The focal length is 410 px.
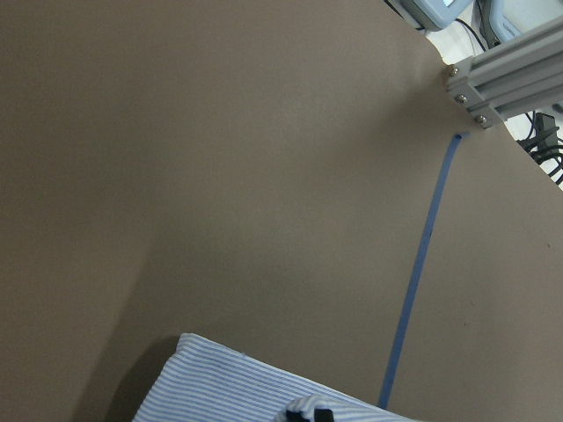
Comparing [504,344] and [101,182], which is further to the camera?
[504,344]

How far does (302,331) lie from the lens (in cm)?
27.3

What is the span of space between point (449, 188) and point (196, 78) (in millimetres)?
248

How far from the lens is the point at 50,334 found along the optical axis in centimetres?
20.0

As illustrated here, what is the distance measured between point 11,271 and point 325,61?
25.0 centimetres

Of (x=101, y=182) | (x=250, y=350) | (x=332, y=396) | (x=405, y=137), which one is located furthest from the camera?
(x=405, y=137)

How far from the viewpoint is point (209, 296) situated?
0.799 ft

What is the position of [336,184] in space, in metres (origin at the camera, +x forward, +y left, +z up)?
(0.307, -0.041, 0.022)

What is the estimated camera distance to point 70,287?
207 mm

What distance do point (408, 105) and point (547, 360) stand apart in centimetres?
30.8

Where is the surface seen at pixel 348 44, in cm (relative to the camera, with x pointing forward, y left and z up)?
(33.1, -5.4, 13.7)

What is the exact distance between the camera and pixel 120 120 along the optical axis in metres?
0.23

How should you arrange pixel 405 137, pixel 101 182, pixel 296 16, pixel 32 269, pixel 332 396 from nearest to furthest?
1. pixel 32 269
2. pixel 101 182
3. pixel 332 396
4. pixel 296 16
5. pixel 405 137

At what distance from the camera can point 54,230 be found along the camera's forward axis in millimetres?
206

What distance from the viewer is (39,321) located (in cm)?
19.8

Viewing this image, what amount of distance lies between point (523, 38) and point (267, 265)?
27.8cm

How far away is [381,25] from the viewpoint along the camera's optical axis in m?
0.35

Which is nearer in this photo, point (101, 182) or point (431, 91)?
point (101, 182)

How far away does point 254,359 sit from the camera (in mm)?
252

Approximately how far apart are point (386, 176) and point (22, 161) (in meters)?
0.25

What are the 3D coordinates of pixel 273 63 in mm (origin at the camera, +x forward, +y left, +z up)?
(290, 6, 106)

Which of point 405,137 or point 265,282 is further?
point 405,137

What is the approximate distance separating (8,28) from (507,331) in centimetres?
45.6
